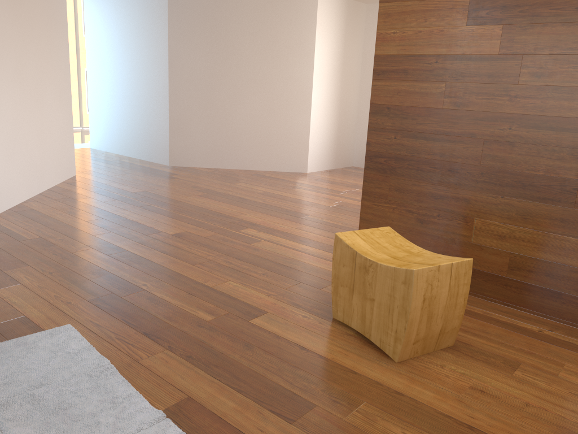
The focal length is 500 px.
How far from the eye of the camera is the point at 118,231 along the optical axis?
3.70m

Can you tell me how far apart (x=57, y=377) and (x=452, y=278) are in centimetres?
159

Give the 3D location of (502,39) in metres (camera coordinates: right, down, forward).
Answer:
(1.08, -0.90, 2.54)

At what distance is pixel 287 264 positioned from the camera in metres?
3.20

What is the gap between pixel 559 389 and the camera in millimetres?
1976

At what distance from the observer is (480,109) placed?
266 centimetres

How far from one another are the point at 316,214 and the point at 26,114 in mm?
2716

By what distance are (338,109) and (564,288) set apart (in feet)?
15.9

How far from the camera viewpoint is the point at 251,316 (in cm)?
246

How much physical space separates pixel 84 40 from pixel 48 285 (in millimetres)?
14975

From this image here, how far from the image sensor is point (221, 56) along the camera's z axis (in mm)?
6327

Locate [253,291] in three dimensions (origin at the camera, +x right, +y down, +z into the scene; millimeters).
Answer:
(-194, 409, 2756)

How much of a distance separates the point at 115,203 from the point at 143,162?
2445 millimetres

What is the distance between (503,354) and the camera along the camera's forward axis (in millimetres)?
2218

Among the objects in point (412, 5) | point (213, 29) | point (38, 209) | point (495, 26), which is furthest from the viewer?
point (213, 29)

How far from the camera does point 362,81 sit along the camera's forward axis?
23.6 feet

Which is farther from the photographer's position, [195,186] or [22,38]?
[195,186]

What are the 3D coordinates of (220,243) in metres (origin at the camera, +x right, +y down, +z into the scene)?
(-0.48, 0.19, 3.56)

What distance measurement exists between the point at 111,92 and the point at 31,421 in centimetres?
644

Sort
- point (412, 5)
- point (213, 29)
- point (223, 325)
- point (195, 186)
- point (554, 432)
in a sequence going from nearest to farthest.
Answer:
point (554, 432) < point (223, 325) < point (412, 5) < point (195, 186) < point (213, 29)

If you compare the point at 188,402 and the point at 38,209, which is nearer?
the point at 188,402

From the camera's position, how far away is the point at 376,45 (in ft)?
9.85

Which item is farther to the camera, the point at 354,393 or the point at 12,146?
the point at 12,146
